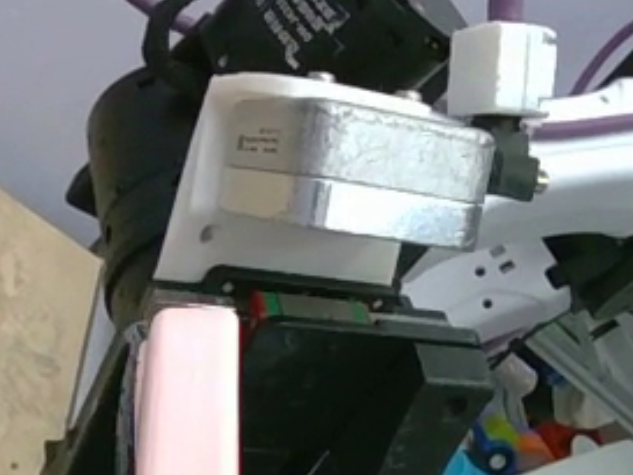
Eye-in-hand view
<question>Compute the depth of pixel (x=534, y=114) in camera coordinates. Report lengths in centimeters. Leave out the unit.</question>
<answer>20.9</answer>
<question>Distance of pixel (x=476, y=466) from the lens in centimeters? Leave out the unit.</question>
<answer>100.1</answer>
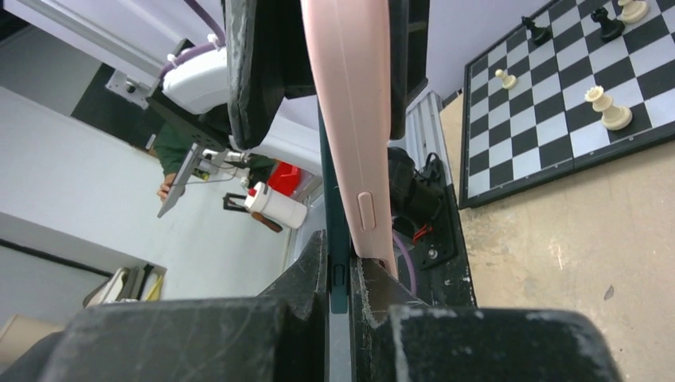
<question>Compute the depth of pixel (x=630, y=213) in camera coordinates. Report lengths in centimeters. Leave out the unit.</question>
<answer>32.9</answer>
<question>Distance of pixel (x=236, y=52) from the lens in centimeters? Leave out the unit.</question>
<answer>8.4</answer>
